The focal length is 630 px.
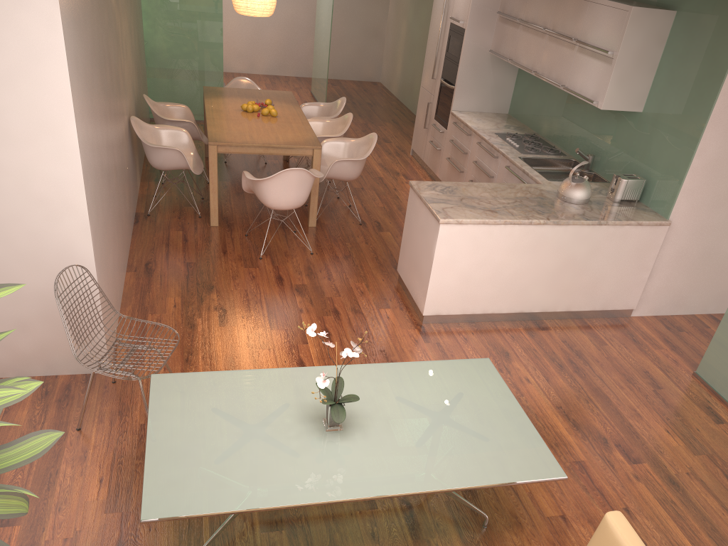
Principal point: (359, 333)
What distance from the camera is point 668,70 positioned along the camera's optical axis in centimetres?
485

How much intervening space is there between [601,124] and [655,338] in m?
2.01

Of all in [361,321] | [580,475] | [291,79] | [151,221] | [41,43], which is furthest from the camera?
[291,79]

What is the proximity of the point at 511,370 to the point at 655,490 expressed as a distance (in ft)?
4.11

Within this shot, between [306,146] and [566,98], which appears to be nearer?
[306,146]

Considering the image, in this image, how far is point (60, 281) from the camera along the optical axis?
3.61 meters

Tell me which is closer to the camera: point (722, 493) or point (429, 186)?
point (722, 493)

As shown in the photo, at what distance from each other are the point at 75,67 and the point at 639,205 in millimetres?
4211

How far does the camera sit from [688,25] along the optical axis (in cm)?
464

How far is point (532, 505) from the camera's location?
347cm

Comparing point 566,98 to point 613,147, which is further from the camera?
point 566,98

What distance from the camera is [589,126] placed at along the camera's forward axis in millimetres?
5847

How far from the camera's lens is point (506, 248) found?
4.69 m

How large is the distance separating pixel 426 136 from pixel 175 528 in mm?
6234

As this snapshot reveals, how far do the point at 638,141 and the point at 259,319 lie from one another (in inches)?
136

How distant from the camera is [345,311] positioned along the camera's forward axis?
4.97 m

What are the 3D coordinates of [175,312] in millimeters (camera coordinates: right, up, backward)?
(-1374, 161, -4699)

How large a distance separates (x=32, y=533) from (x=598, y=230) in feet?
13.8

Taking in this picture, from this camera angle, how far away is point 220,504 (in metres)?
2.54

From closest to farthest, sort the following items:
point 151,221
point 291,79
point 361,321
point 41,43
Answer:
point 41,43, point 361,321, point 151,221, point 291,79

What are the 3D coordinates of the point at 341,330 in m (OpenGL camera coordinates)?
(-0.13, 0.03, -4.74)

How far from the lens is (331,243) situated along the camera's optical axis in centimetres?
598

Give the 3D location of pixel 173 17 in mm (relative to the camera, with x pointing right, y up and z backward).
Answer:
(-2378, 4044, -8017)
